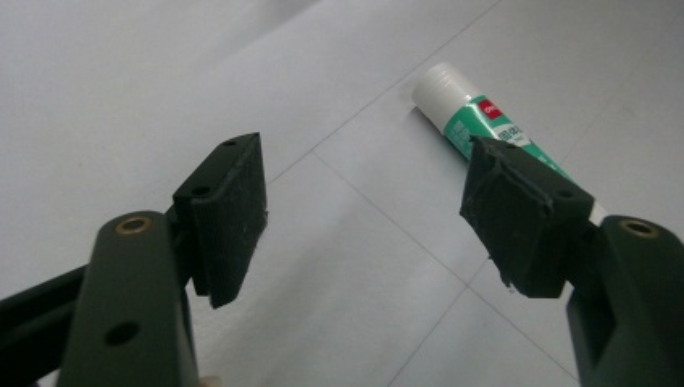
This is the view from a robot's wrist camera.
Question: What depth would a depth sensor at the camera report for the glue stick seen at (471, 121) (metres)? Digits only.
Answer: 0.15

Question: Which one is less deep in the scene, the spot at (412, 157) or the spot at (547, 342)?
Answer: spot at (547, 342)

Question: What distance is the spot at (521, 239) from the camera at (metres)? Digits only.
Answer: 0.08

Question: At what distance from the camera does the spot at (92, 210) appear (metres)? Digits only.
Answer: 0.15

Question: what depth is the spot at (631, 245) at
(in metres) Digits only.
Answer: 0.07

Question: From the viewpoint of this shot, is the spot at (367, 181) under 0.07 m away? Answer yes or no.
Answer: No

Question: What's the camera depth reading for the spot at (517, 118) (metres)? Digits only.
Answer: 0.18

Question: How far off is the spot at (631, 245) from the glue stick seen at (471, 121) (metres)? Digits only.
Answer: 0.10

